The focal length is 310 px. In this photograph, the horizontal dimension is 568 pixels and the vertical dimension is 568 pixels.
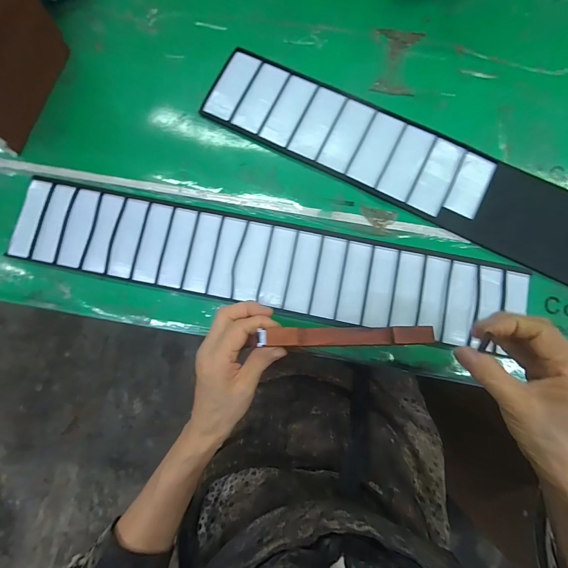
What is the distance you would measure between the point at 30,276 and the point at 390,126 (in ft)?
1.445

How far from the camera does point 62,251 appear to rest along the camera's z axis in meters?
0.341

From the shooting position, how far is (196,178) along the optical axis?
0.357 m

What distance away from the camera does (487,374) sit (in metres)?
0.220

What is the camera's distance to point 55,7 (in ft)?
1.239

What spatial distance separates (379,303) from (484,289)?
0.112 m

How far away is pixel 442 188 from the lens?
1.123 feet

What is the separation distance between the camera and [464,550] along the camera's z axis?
2.895ft

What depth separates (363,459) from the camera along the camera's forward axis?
1.219 feet

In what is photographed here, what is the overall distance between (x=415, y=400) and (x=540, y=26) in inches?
19.74

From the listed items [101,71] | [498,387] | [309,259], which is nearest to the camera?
[498,387]

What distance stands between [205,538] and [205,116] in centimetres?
47.7

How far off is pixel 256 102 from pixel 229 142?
0.059 m

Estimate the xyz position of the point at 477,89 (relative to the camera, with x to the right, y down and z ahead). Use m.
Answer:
(0.229, -0.230, 0.362)

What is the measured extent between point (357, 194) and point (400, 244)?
0.243 feet

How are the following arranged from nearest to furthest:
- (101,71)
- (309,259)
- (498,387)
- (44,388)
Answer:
(498,387), (309,259), (101,71), (44,388)

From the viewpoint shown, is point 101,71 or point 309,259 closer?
point 309,259

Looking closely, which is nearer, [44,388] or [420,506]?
[420,506]

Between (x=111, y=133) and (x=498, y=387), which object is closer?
(x=498, y=387)

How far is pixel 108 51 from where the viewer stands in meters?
0.377

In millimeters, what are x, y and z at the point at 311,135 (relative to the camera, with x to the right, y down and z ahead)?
(32, -171, 353)

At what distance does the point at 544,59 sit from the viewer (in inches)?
14.63

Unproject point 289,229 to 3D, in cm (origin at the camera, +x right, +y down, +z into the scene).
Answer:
(0.6, -6.1, 34.2)
